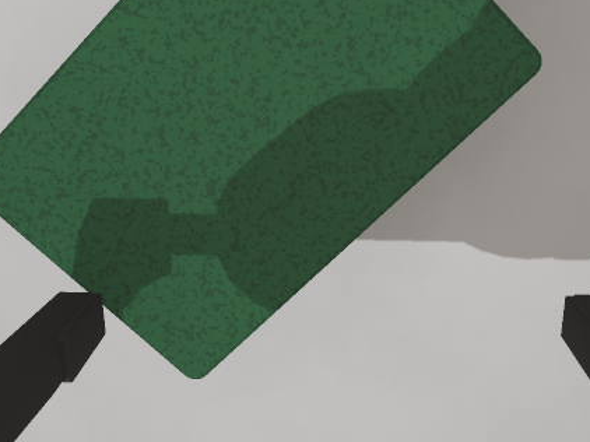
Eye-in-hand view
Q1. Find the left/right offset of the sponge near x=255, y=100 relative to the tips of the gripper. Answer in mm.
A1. 17 millimetres left

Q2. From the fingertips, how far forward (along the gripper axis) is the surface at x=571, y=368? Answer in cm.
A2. ~2.9 centimetres

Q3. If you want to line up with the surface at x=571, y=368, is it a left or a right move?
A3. right

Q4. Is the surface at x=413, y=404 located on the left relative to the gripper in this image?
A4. no

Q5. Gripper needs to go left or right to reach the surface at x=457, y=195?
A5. right

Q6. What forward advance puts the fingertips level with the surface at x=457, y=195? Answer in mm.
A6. ~32 millimetres

